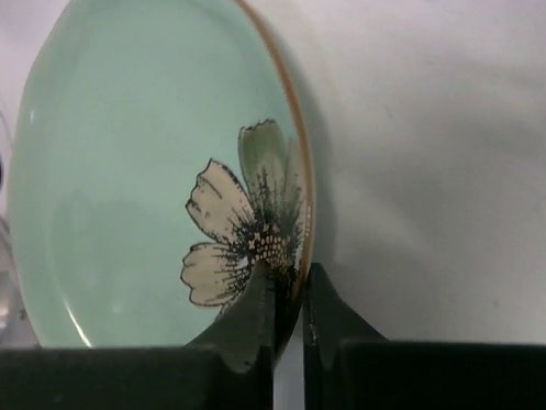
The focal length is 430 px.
[request] From this vantage point, how far off is the green plate at x=136, y=158? A rough figure will do.
[reply] Roughly 8 inches.
[request] Is it more than 10 inches from the camera to pixel x=188, y=224? (yes/no)
[reply] No.
[request] From this vantage point, how far off is pixel x=385, y=67? A rough figure will do.
[reply] Roughly 5 inches.
[request] What's the camera depth reading for pixel x=35, y=321? A rough figure will do.
[reply] Roughly 9 inches.
[request] Where along the depth axis is pixel x=103, y=325, counting from the camera? A rough figure will do.
[reply] Roughly 8 inches.
